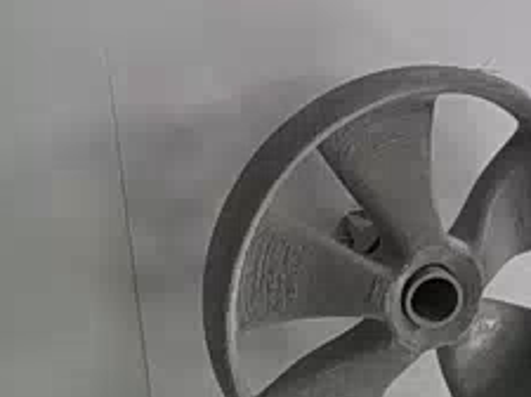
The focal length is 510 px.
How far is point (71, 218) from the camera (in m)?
0.408
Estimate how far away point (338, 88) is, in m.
0.312
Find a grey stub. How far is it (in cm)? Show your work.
Location: (390, 270)
Edge pixels: (405, 69), (405, 367)
Apparent size = 367 - 69 = 298 px
True size ≈ 19.4 cm
Depth = focal length * true size / apparent size = 510 * 19.4 / 298 = 33.2 cm
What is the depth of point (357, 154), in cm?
32.2
